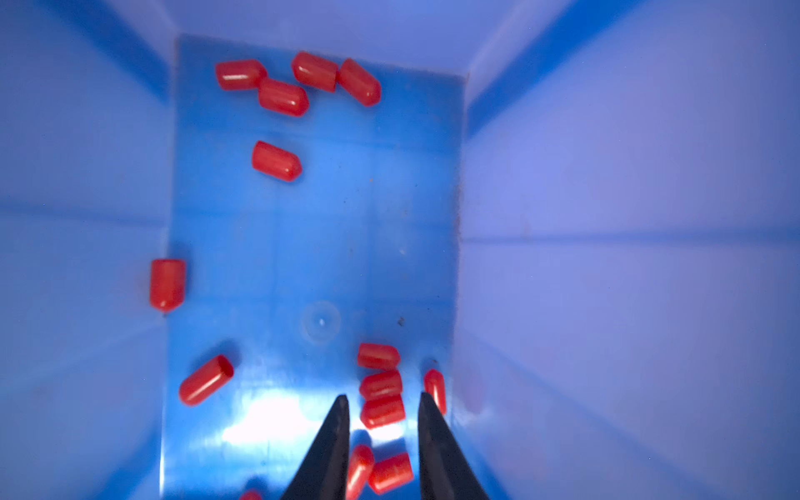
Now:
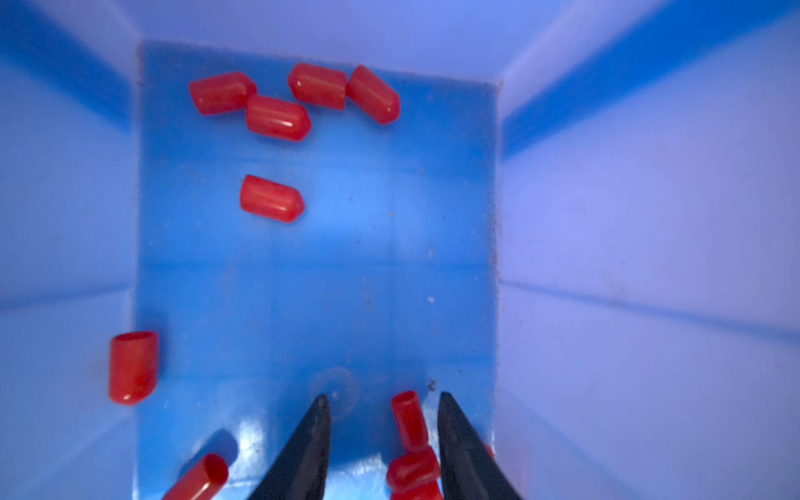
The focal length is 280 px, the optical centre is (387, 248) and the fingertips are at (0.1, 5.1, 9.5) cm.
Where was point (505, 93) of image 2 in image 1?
[470, 84]
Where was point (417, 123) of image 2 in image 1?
[397, 107]
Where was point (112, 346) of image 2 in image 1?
[152, 266]
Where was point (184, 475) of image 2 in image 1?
[202, 370]
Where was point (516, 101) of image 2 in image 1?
[477, 89]
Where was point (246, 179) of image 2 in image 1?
[258, 144]
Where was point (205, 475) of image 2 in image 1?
[218, 369]
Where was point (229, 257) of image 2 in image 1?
[241, 206]
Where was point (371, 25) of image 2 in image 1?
[357, 25]
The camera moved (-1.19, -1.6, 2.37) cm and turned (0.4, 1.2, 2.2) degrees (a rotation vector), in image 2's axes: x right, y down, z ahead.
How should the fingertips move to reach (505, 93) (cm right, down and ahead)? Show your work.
In image 1: (470, 84)
Lens distortion: small
Without the rotation = (470, 84) rotated by (-0.4, -1.2, -2.2) degrees = (457, 85)
Disparity in x = 457 - 505 = -48 px
Pixels from centre = 457 - 387 = 70 px
Depth = (focal length * move right - pixels from centre * move ahead) / disparity = (280 * (-1.19) - 70 * 2.37) / (-48) = (-333.2 - 165.9) / (-48) = -499.1 / (-48) = 10.4 cm
Right of the camera ~ 4.4 cm
Down from the camera ~ -5.4 cm
From the fingertips = (right, down, depth) - fingertips = (4.4, -5.4, 10.4) - (0.1, 5.1, 9.5) = (4.3, -10.5, 0.9) cm
Between the fingers? no
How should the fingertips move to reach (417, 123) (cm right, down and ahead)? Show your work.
In image 1: (397, 107)
Lens distortion: small
Without the rotation = (397, 107) rotated by (-0.4, -1.2, -2.2) degrees = (386, 109)
Disparity in x = 386 - 417 = -31 px
Pixels from centre = 386 - 387 = -1 px
Depth = (focal length * move right - pixels from centre * move ahead) / disparity = (280 * (-1.19) - (-1) * 2.37) / (-31) = (-333.2 - (-2.37)) / (-31) = -330.83 / (-31) = 10.7 cm
Right of the camera ~ 1.2 cm
Down from the camera ~ -4.5 cm
From the fingertips = (right, down, depth) - fingertips = (1.2, -4.5, 10.7) - (0.1, 5.1, 9.5) = (1.1, -9.6, 1.2) cm
Between the fingers? no
